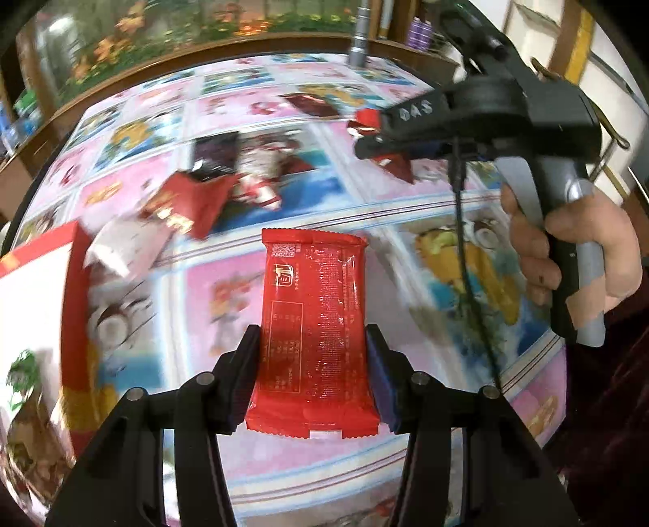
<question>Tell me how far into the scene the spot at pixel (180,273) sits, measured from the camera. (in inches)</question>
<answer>5.6</answer>
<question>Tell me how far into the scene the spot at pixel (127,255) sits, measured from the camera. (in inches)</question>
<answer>5.0</answer>
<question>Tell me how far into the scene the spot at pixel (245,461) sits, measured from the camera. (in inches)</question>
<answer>3.6</answer>
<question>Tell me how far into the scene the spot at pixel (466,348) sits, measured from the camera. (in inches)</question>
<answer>5.0</answer>
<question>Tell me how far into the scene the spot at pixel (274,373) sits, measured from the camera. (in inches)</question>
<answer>4.1</answer>
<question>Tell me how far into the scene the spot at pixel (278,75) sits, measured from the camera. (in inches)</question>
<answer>13.5</answer>
